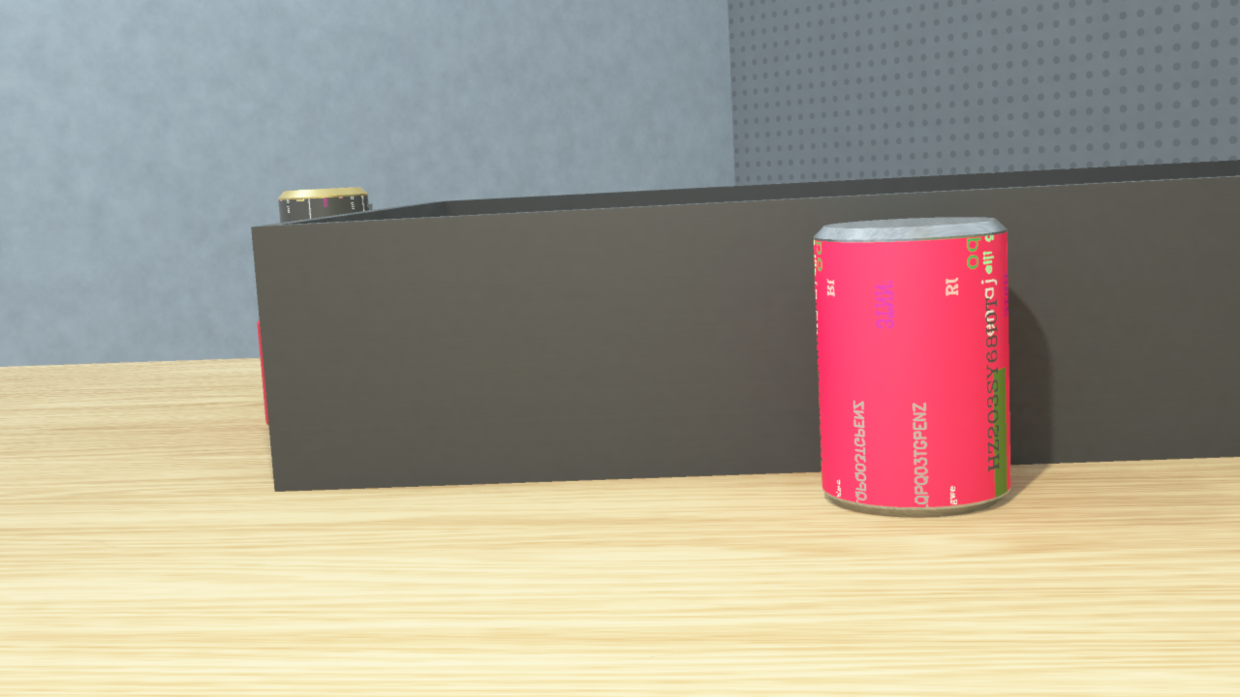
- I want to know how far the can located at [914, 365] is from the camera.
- 19.6 in
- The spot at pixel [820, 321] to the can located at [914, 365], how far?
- 1.8 in
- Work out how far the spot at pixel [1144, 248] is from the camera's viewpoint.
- 22.4 in
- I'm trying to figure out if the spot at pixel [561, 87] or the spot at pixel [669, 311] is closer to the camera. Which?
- the spot at pixel [669, 311]
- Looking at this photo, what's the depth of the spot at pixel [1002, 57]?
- 168.9 in
